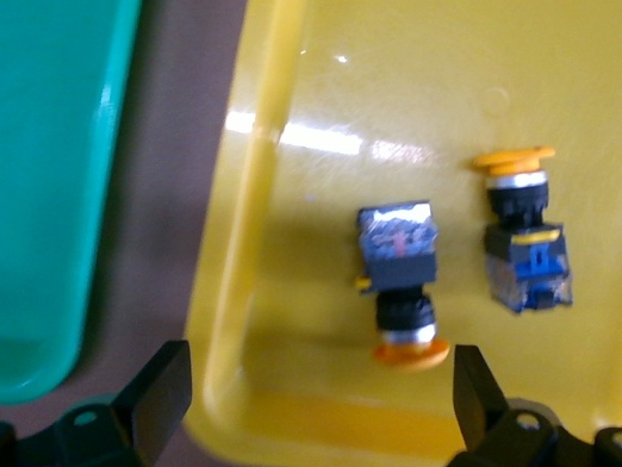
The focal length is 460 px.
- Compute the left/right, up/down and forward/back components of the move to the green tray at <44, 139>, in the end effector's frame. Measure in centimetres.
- Go 14.5 cm left, 7.6 cm up and 7.5 cm forward.
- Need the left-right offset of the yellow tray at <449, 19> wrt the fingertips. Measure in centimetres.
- For the yellow tray at <449, 19>: 6.1 cm right.
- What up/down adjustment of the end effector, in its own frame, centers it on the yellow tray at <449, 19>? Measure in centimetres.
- You'd move 14.0 cm up.
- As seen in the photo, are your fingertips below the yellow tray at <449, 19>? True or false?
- True.
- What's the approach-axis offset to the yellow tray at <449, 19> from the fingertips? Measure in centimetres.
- Roughly 9.7 cm ahead of the tips.
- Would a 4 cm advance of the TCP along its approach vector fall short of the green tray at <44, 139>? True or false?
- true
